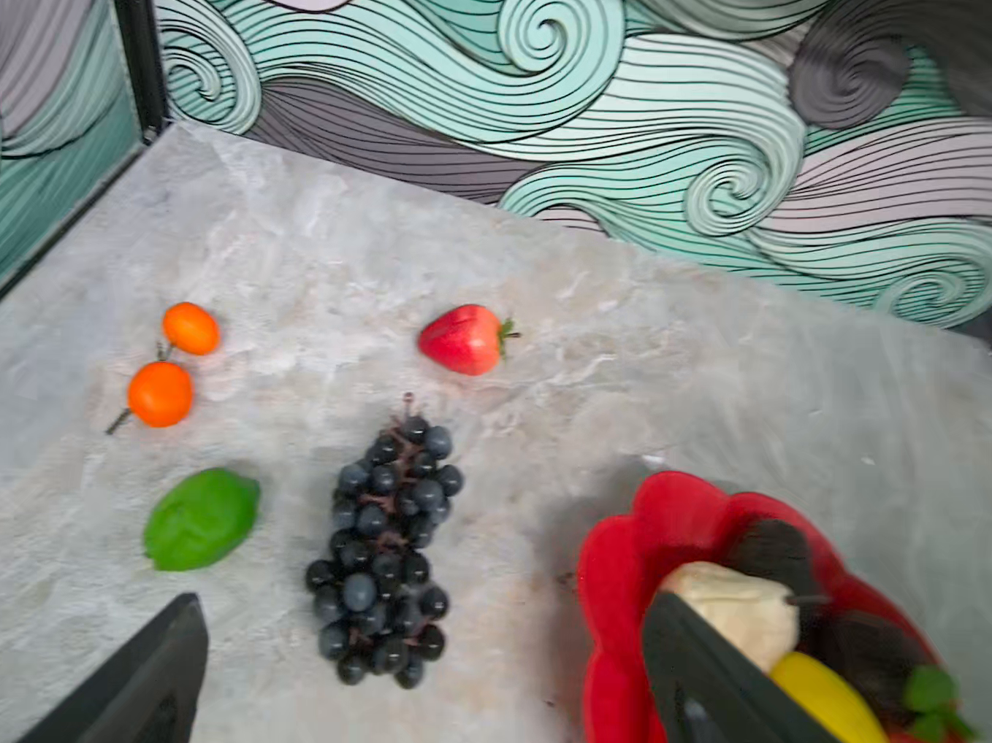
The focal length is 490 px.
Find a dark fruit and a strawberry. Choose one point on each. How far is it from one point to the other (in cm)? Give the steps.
Dark fruit: at (437, 600), depth ≈ 30.7 cm
Strawberry: at (466, 335), depth ≈ 41.4 cm
Difference across the image ≈ 15.5 cm
Depth difference = 41.4 − 30.7 = 10.7 cm
Total distance = √(difference across the image² + depth difference²) = √(15.5² + 10.7²) = 18.8 cm
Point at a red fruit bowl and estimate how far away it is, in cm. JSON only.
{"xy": [685, 521], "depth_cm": 35.8}
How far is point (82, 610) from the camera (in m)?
0.284
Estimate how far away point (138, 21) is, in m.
0.534
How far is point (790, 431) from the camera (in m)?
0.482
